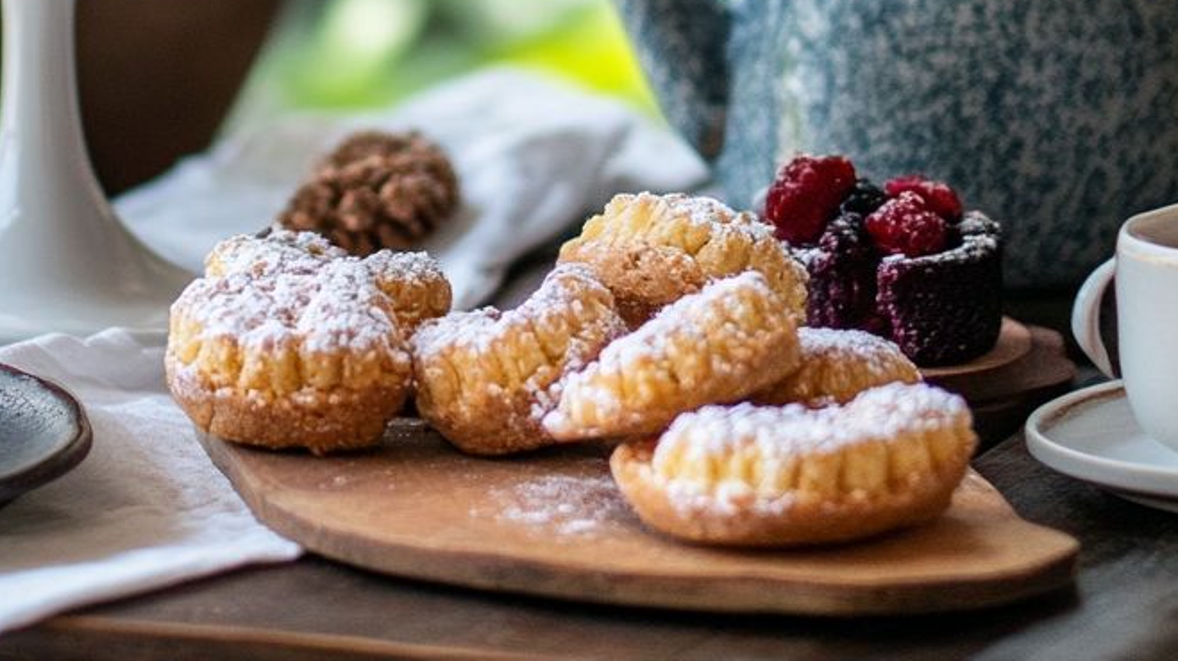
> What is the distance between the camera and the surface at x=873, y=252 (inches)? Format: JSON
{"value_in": 52.8}
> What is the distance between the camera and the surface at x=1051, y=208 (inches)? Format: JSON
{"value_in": 56.5}
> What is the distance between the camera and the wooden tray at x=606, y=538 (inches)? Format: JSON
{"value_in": 47.2}
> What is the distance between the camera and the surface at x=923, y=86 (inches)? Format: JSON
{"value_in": 56.6}
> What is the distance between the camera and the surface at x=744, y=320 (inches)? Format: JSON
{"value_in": 48.2}
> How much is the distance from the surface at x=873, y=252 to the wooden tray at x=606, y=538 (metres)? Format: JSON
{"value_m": 0.183}
